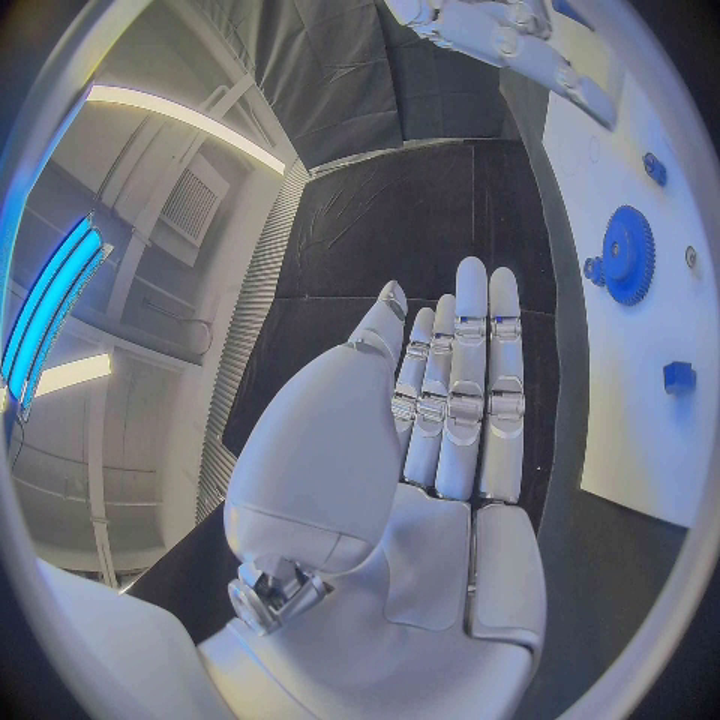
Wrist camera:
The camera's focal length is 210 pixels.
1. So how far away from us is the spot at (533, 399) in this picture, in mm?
495 millimeters
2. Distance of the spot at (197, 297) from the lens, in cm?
143.4 centimeters
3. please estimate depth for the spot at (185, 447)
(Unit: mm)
1256 millimeters
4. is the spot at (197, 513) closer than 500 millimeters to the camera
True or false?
false
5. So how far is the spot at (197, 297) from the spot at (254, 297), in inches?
32.9 inches
